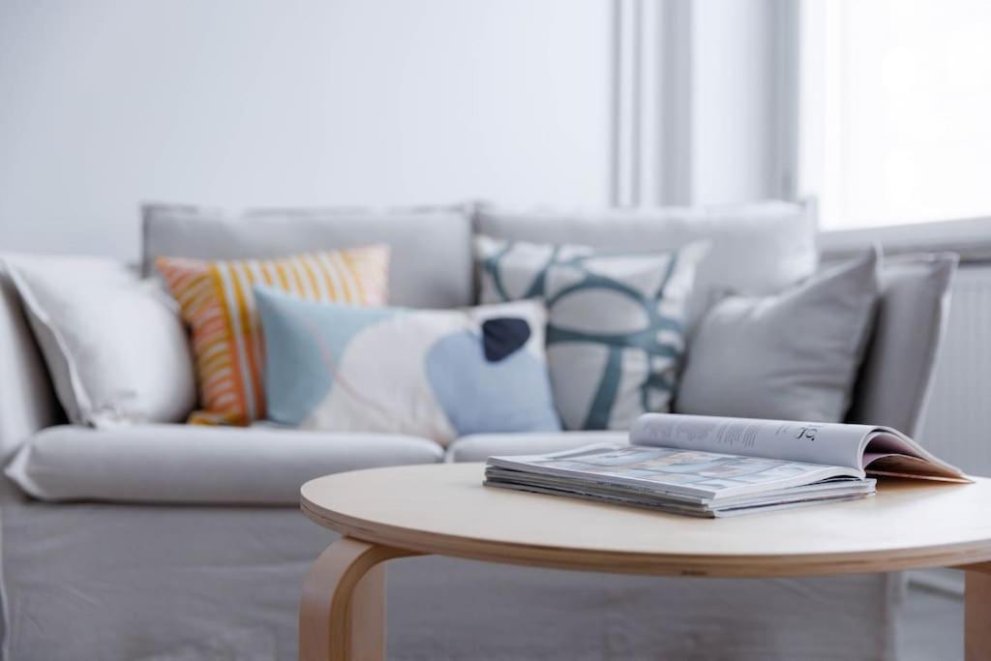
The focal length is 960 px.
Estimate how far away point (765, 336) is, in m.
1.667
